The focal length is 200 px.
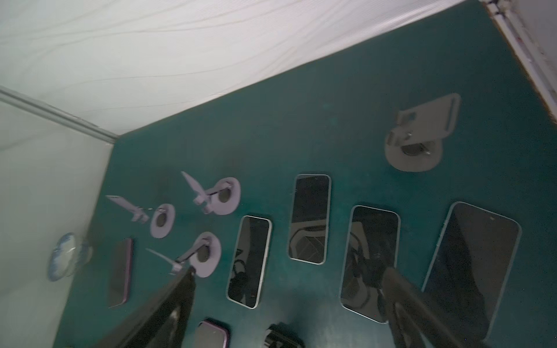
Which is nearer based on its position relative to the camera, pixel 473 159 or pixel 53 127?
pixel 473 159

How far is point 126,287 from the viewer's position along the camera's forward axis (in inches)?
19.38

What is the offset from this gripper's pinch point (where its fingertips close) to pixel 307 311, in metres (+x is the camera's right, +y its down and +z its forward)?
(0.037, 0.167, 0.226)

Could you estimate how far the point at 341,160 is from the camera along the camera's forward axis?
38.2cm

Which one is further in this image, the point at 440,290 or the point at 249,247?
the point at 249,247

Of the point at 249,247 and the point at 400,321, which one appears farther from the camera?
the point at 249,247

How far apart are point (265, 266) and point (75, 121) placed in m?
0.81

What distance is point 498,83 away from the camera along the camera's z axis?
0.32 meters

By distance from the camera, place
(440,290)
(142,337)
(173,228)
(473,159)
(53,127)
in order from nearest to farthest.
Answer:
(142,337)
(440,290)
(473,159)
(173,228)
(53,127)

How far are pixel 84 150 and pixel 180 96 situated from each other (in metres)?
0.42

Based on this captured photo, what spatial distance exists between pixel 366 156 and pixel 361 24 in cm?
28.5

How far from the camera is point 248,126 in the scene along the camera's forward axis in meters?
0.51

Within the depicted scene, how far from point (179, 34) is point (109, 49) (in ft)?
0.58

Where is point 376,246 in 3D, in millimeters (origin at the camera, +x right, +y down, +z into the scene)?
(144, 114, 308)

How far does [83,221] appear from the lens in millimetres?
664

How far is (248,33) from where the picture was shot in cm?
45.7

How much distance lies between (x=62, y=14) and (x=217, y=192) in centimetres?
45.9

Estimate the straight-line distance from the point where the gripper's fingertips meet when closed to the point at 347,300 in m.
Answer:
0.27

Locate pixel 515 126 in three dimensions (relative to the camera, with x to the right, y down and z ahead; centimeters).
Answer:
(34.4, -6.0, 29.0)

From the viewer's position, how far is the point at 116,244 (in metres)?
0.57

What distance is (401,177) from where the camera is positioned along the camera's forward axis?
13.00 inches

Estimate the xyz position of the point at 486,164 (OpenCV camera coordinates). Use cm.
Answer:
(29.8, -0.6, 28.9)

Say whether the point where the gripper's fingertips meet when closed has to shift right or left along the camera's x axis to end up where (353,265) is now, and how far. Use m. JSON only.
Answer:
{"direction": "right", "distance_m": 0.108}

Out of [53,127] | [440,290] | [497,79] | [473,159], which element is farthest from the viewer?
[53,127]

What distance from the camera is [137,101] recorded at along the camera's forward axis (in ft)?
2.04

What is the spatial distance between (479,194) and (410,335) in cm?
30.8

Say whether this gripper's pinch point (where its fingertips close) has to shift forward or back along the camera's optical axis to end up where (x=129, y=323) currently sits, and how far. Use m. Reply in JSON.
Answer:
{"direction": "back", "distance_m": 0.033}
